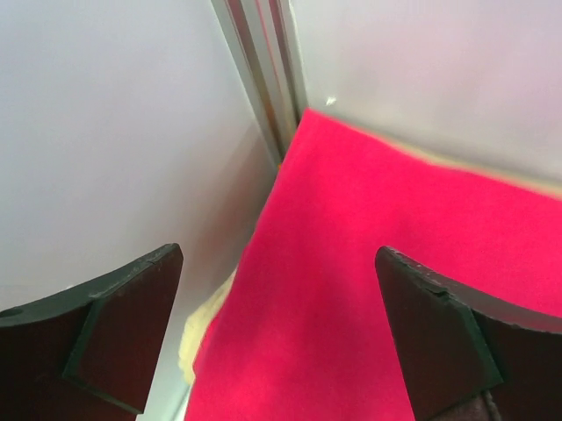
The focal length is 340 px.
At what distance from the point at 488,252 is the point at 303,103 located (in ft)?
0.549

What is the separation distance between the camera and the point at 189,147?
196 mm

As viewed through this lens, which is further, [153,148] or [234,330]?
[234,330]

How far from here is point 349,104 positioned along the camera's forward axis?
0.251 meters

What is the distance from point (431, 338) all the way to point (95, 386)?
0.090 meters

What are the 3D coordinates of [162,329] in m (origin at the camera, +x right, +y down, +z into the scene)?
(-0.046, 0.044, 0.130)

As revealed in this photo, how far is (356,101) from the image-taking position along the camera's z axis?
0.245 metres

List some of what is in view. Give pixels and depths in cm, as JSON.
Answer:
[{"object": "crimson-pink shirt", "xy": [342, 281], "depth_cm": 21.6}]

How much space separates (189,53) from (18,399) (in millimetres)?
156

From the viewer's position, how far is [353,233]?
230 mm

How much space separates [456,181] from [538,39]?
0.094 m

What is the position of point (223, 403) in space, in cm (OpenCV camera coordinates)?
(-3.2, 10.5, 18.8)

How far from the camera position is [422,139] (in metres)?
0.252

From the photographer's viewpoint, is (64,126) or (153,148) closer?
(64,126)

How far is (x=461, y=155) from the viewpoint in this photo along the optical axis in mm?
249

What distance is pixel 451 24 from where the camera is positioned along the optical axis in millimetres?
166

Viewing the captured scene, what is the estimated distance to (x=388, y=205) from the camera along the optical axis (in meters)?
0.233

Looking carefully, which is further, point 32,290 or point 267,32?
point 267,32
